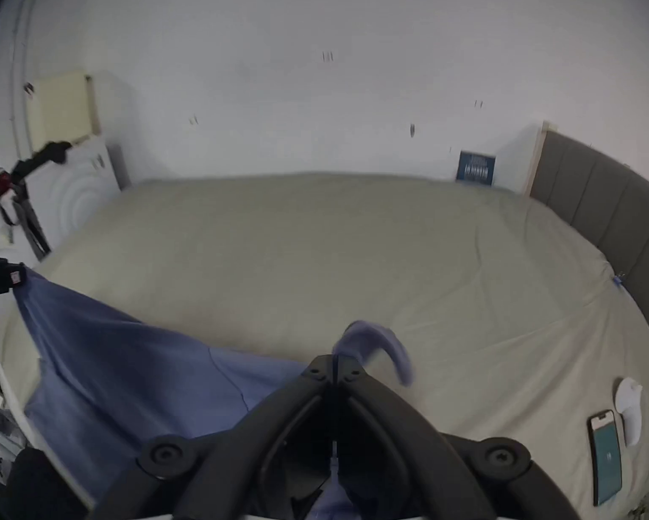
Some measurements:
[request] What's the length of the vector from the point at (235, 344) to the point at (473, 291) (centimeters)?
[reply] ~41.5 cm.
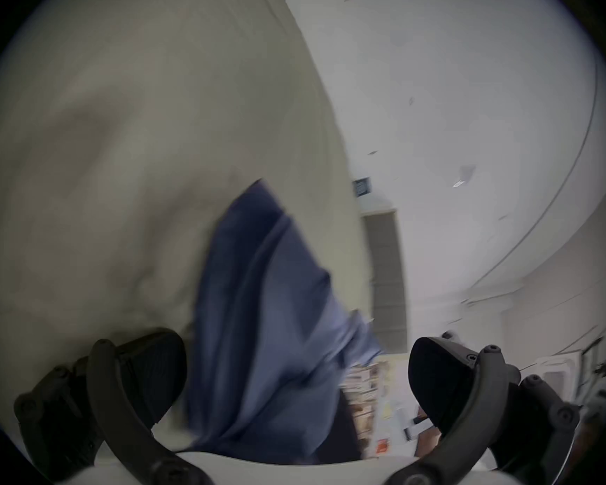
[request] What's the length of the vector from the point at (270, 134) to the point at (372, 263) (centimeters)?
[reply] ~140.2 cm.
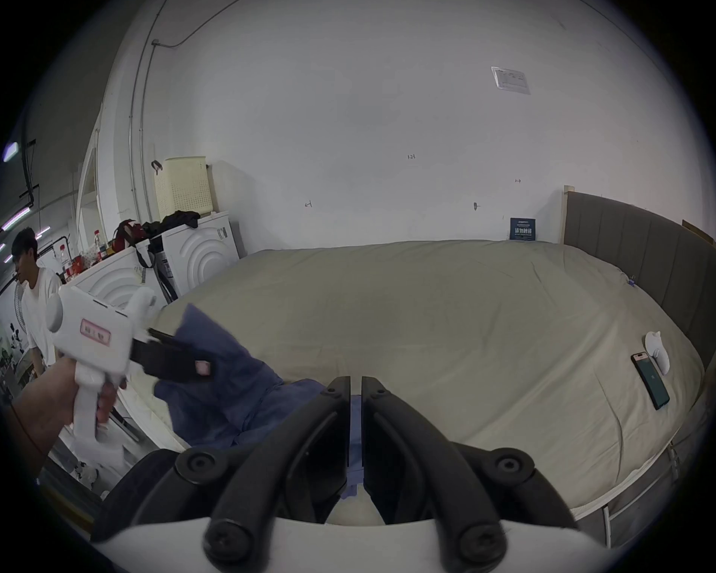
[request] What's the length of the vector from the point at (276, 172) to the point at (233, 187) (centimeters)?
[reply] ~41.2 cm.
